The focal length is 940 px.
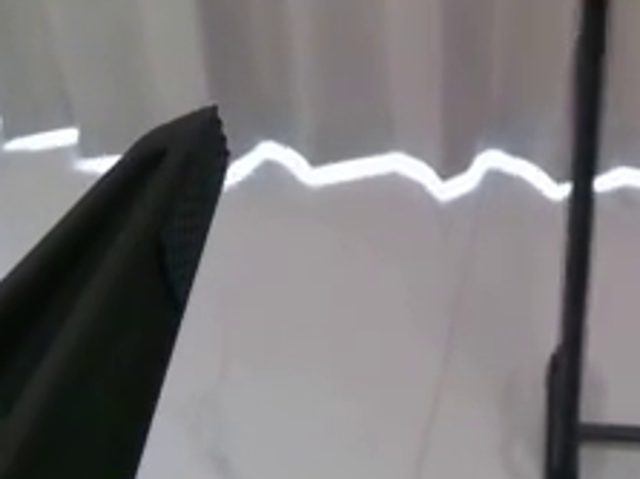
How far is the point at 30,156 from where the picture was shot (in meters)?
1.615

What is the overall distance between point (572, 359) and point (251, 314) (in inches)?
20.36

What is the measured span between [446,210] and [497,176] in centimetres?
10.5

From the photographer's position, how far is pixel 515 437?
3.538ft

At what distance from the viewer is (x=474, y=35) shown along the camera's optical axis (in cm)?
132.7

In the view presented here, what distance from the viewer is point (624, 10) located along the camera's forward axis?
1.254 m

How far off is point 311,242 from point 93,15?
469 mm

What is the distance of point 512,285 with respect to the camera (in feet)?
4.248

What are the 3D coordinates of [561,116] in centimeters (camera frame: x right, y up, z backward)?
(36.0, 18.3, -135.8)

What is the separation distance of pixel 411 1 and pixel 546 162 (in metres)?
0.323

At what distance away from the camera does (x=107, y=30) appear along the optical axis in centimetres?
146.6

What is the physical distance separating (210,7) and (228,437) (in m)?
0.627

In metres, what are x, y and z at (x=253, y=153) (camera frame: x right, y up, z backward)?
(-0.097, 0.138, -1.538)

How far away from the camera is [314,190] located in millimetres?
1493

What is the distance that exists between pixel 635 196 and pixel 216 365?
668 mm

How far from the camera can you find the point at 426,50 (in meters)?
1.340

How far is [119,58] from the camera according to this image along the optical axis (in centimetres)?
148.7

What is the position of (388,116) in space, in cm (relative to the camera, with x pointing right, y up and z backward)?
(11.0, 19.1, -145.3)
